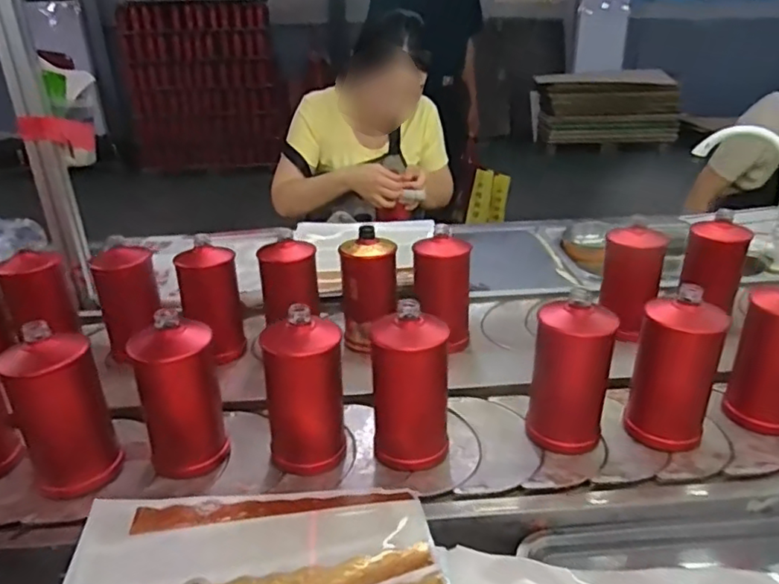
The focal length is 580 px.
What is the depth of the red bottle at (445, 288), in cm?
90.4
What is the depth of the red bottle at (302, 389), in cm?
66.1
